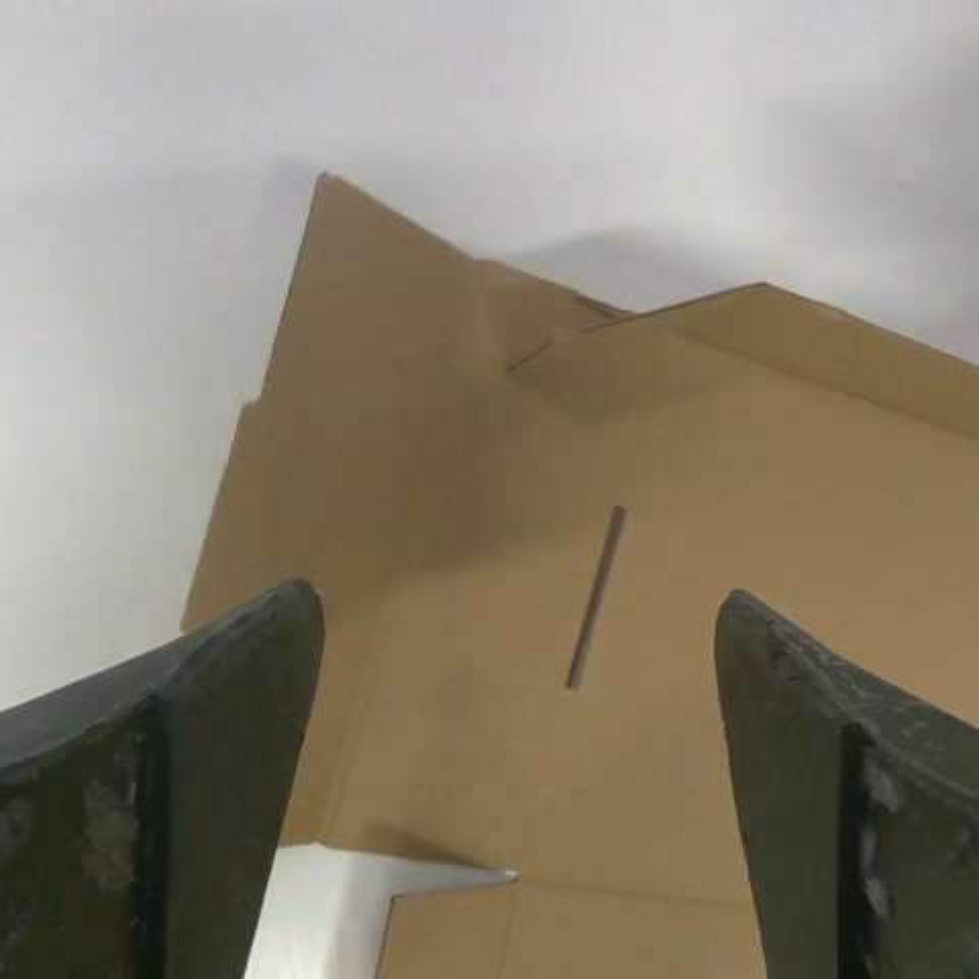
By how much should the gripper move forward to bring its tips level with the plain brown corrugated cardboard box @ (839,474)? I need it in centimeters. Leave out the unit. 13.0
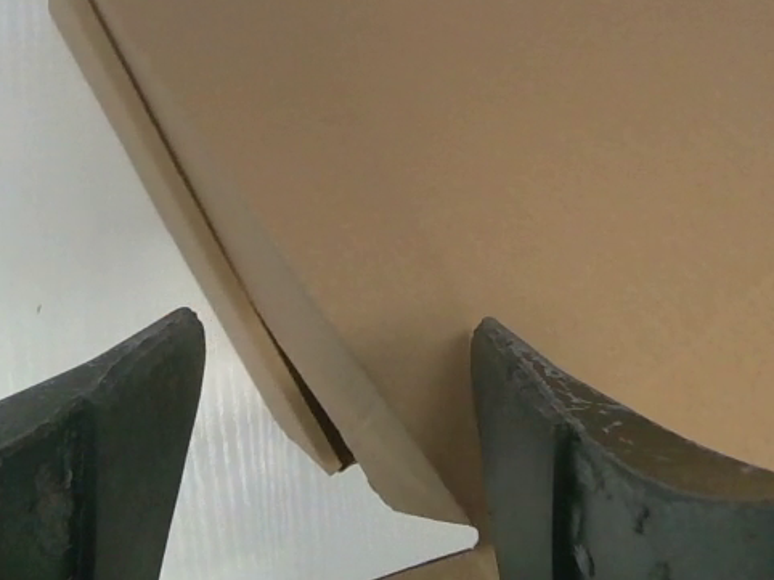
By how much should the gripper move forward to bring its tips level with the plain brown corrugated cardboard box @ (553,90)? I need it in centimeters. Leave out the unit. 7.0
